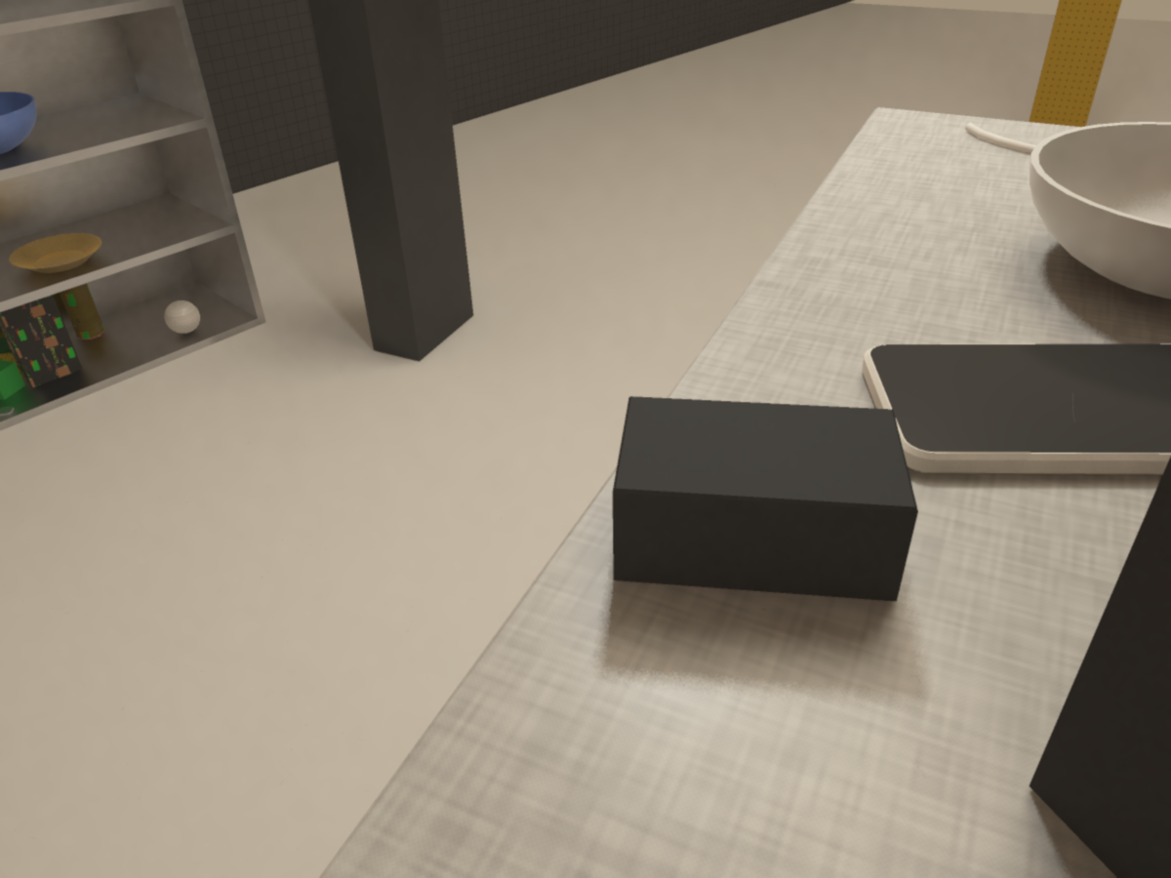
How far into the scene is the box at (762, 498), counting from the camera? Use centimeters.
23.0 centimetres.
How far are the box at (762, 498) and the spot at pixel (1164, 574) from each other? Use centimeters.
9.3 centimetres.
quick q: the spot at pixel (801, 42) under 730 centimetres from the cam? Write 1 for yes and 0 for no.
1
Between the spot at pixel (1003, 630) and the spot at pixel (880, 762), how far is it? Use centimeters.
5.6 centimetres.
